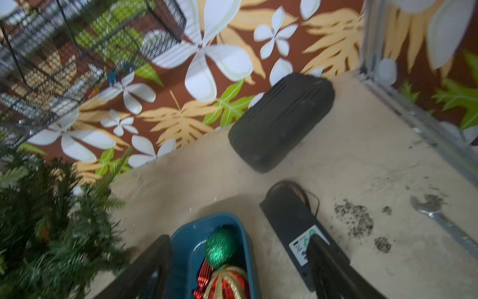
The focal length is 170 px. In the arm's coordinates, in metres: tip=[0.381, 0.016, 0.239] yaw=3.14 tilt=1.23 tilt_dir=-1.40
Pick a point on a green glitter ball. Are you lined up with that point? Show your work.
Green glitter ball: pixel (221, 246)
Spot straight below the gripper: (304, 284)
Gap right in the picture ≈ -0.114 m
Gap up in the picture ≈ 0.048 m
Picture right, in the arm's axes = (cos(yaw), sin(yaw)) = (cos(3.14), sin(3.14)) = (-1.000, 0.002)
Picture up, in the arm's axes = (-sin(yaw), cos(yaw)) = (-0.002, -1.000)
Move = gap right * picture right + gap up * picture up = -0.114 * (-1.000, 0.002) + 0.048 * (-0.002, -1.000) = (0.114, -0.048) m
Goal = tip + move = (0.381, 0.016) + (0.114, -0.048) = (0.495, -0.032) m
Distance to move = sqrt(0.114^2 + (-0.048)^2) = 0.124 m
Lined up (within 0.02 m)? 0.124 >= 0.02, so no
